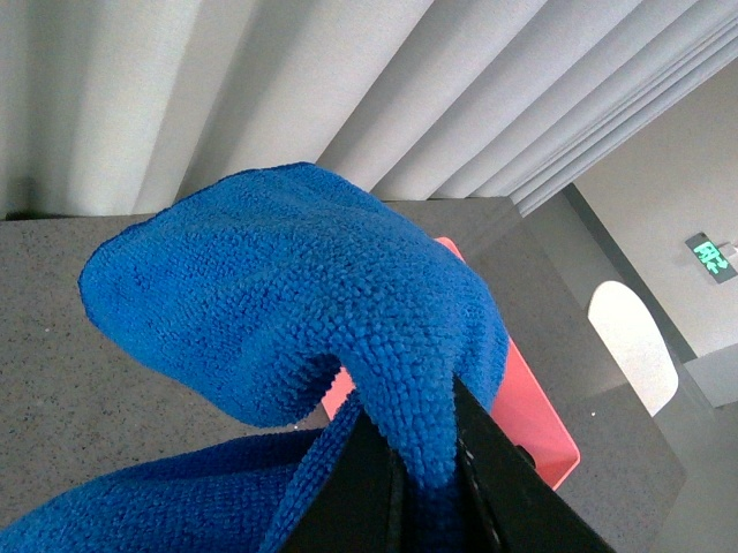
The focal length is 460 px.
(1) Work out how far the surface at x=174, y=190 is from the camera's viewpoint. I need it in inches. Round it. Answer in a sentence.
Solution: In this image, the depth of the surface at x=174, y=190 is roughly 20 in.
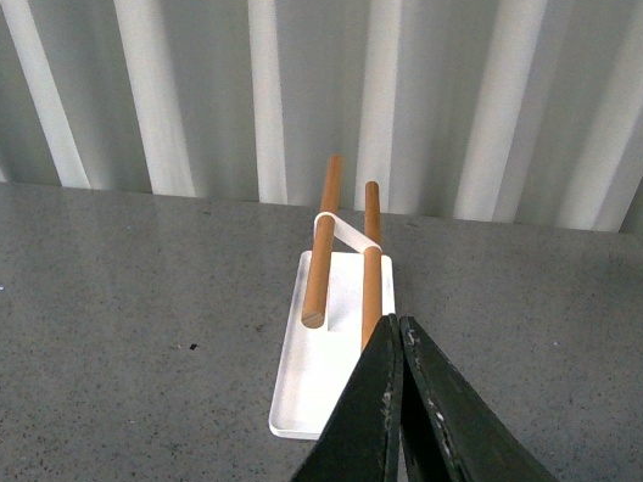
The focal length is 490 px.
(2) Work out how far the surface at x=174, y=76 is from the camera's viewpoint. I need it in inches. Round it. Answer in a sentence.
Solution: In this image, the depth of the surface at x=174, y=76 is roughly 24 in.
